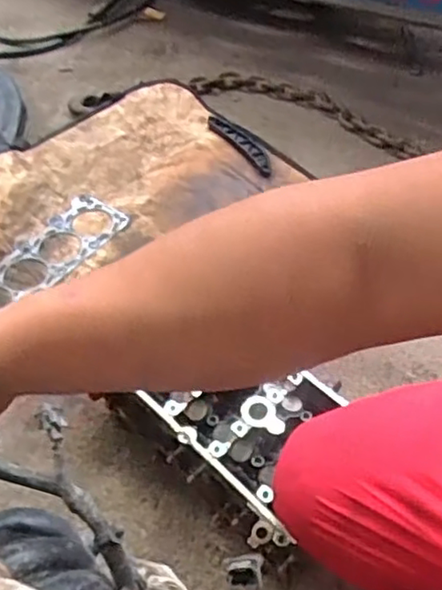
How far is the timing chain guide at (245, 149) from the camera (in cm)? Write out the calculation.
Edges: (209, 116), (272, 173)
Real span ~ 16.9 cm
Span in the image = sqrt((272 - 209)**2 + (173 - 116)**2) = 85 px
Focal length ~ 640 px
Depth = focal length * real span / span in the image = 640 * 16.9 / 85 = 127.2 cm
